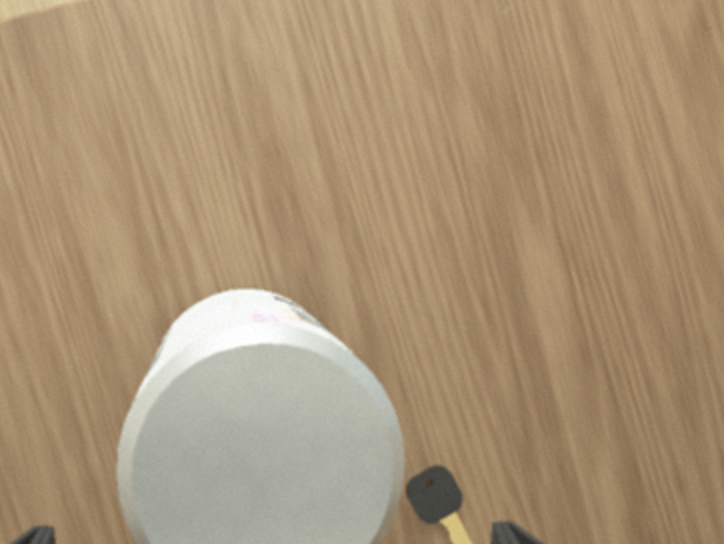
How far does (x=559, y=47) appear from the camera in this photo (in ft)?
1.006

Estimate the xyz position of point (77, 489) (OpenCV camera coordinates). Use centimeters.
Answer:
(-11.3, 8.6, 27.7)

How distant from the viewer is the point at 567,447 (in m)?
0.318

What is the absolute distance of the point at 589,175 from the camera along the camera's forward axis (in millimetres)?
312

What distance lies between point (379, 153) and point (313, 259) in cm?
5.1

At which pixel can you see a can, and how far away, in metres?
(259, 455), 0.180 metres

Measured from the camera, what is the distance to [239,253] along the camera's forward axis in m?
0.285

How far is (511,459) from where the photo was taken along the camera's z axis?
31.3 centimetres

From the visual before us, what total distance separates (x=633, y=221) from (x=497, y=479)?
122 millimetres

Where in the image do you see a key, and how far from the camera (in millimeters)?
[445,509], 305 millimeters

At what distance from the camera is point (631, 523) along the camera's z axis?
32.5 cm

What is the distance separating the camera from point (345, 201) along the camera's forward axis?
0.292m

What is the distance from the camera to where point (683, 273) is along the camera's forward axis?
32.4 centimetres

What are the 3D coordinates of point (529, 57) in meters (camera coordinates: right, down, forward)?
(0.068, -0.089, 0.304)
